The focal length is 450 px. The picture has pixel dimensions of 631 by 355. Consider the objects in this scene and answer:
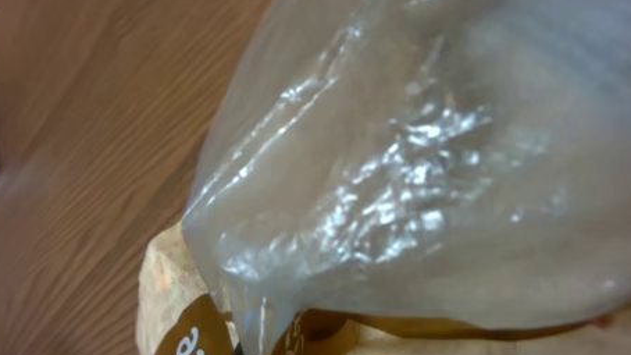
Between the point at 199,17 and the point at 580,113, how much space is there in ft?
0.577

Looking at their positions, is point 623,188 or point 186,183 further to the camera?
point 186,183

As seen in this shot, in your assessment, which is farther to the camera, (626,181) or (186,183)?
(186,183)

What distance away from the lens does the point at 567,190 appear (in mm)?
127

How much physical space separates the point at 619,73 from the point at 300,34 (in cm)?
10.8

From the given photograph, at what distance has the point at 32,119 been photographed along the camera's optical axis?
355 mm

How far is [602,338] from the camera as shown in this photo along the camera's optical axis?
5.32 inches

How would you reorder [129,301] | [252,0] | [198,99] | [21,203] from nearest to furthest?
1. [252,0]
2. [198,99]
3. [129,301]
4. [21,203]

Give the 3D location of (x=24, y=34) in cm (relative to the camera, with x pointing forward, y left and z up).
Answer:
(34.6, 22.9, 11.2)

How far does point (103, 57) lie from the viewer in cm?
28.1

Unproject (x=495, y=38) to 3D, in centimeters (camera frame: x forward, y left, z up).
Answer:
(13.6, -5.5, 4.2)

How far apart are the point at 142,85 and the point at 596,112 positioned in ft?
0.743

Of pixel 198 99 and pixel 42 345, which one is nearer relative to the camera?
pixel 198 99

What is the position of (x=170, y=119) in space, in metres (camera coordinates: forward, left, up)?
(0.247, 0.080, 0.032)

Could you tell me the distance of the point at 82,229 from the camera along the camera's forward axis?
32.6 cm

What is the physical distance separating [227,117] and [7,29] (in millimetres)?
280

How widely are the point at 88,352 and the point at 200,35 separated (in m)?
0.266

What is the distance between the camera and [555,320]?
13.6 cm

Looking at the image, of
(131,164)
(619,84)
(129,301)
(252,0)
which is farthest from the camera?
(129,301)

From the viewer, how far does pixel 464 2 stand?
14.0cm

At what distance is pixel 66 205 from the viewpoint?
1.103 ft

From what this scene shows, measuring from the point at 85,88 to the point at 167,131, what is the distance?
93mm

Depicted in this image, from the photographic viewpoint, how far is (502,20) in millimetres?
135
